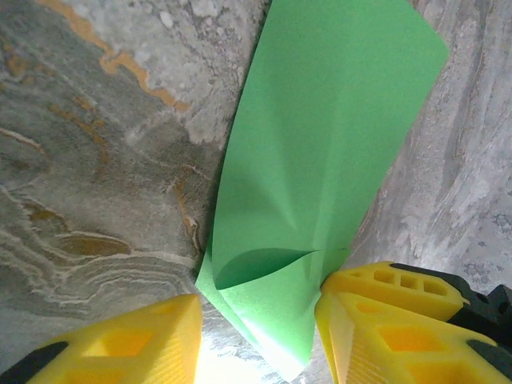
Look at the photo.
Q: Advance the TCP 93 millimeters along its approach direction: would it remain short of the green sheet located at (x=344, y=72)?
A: No
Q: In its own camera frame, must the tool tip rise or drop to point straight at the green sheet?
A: Up
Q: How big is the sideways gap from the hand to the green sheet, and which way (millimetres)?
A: Right by 26 millimeters
